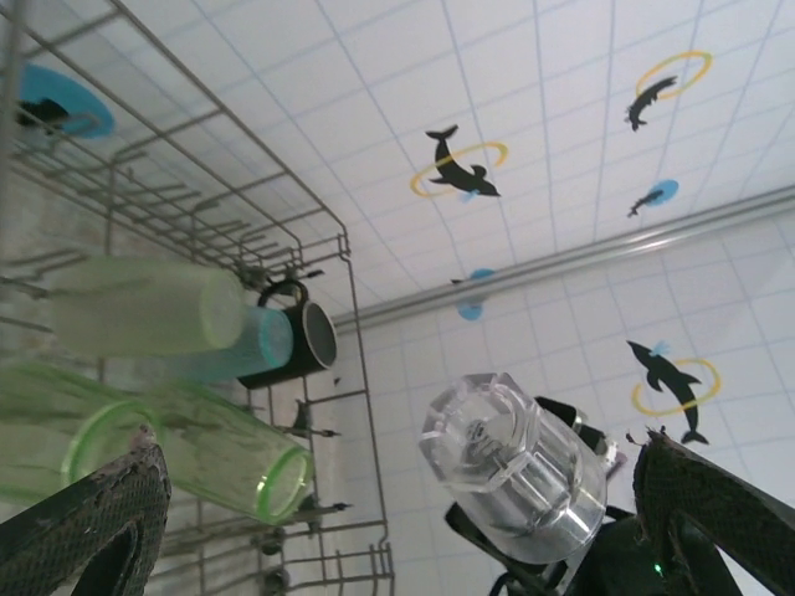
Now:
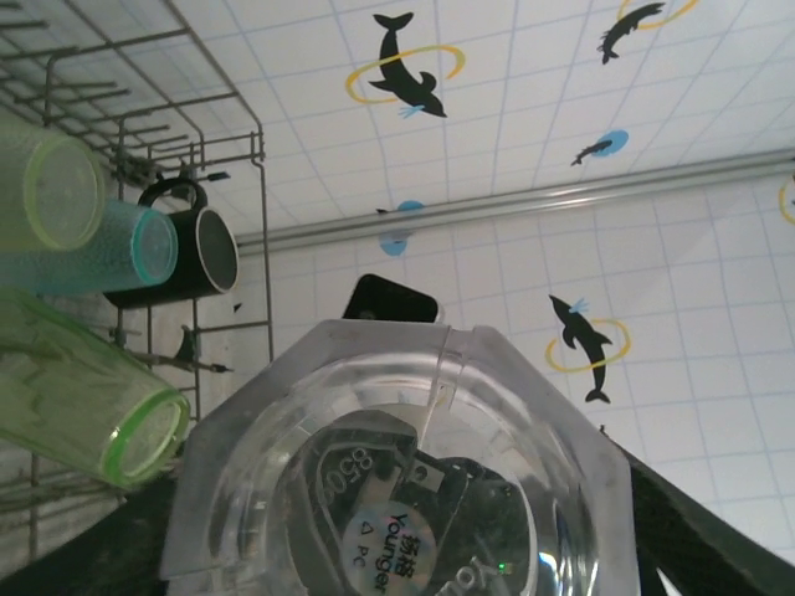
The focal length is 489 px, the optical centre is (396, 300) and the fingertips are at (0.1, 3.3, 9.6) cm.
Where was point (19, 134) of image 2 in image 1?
[196, 273]
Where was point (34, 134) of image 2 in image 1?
[203, 272]
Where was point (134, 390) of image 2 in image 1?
[272, 448]
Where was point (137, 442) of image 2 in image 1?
[278, 489]
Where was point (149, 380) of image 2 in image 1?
[282, 440]
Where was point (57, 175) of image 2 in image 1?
[218, 298]
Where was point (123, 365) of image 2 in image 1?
[262, 430]
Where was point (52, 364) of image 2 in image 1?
[215, 432]
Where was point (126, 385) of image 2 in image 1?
[266, 445]
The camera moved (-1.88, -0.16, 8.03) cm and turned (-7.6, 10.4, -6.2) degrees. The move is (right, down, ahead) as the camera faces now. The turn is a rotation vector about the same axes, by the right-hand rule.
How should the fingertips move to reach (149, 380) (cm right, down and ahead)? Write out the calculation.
Same point in image 1: (282, 440)
Lens distortion: small, but the shift is too small to rely on once the turn is undone
Depth ≈ 28.7 cm
Right of the camera = (x - centre x) * depth / focal length = (149 - 396) * 28.7 / 489 = -14.5 cm
Down from the camera = (y - centre y) * depth / focal length = (380 - 300) * 28.7 / 489 = 4.7 cm
From the fingertips = (right, down, depth) - fingertips = (-14.5, 4.7, 28.7) - (0.1, 3.3, 9.6) = (-14.6, 1.4, 19.1) cm
Is that point where the fingertips would close? no
